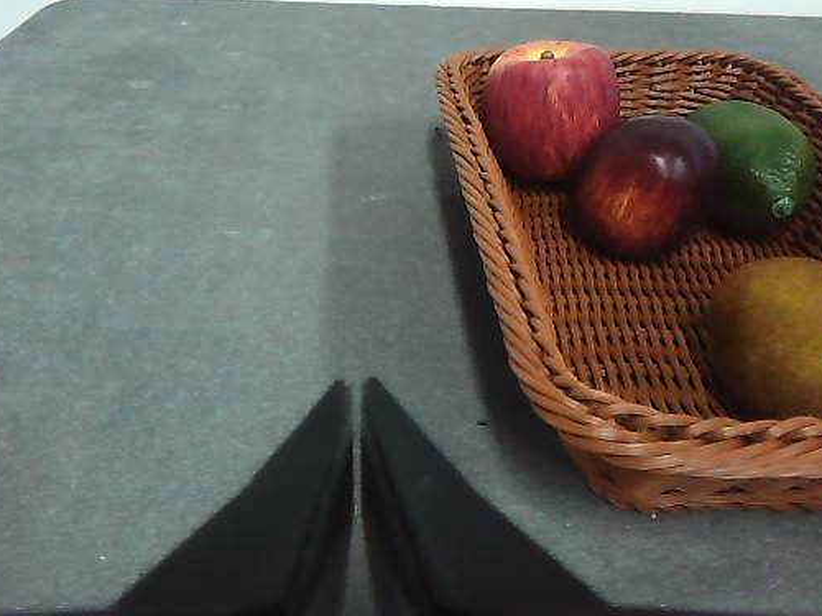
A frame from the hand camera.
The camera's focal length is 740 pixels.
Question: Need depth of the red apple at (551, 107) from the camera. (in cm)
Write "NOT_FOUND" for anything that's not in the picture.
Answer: About 35.8 centimetres

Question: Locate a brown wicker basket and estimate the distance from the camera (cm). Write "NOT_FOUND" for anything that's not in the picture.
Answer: (526, 322), 22.4 centimetres

